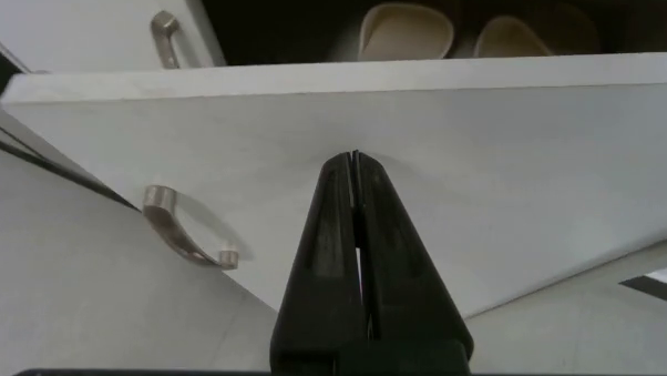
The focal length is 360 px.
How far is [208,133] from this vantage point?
155 millimetres

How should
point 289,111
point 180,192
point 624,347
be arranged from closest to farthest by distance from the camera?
point 289,111 < point 180,192 < point 624,347

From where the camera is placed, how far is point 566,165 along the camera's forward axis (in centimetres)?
16.0

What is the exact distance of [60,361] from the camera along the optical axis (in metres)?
0.894

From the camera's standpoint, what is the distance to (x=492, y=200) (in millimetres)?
190

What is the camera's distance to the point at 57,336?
0.936 meters

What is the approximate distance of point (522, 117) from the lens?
5.38 inches

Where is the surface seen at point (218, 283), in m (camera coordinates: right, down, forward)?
(-0.303, 0.251, 0.949)

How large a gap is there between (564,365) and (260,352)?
2.250ft

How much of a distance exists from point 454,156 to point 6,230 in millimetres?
1413

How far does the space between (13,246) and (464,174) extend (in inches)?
53.60

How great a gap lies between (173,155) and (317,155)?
68 mm

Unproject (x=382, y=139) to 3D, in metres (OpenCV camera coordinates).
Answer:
(0.021, -0.021, 0.154)

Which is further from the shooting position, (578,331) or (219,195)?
(578,331)

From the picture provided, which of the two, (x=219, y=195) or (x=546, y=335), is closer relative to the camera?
(x=219, y=195)

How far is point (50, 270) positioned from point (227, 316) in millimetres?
558

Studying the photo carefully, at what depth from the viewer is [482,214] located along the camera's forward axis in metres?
0.203

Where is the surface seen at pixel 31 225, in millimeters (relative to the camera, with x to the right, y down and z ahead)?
(-925, 116, 1081)

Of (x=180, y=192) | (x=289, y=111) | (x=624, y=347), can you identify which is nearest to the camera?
(x=289, y=111)

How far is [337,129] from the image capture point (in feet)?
0.493

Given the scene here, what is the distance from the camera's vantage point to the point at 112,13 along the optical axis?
233 mm

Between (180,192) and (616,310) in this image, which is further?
(616,310)
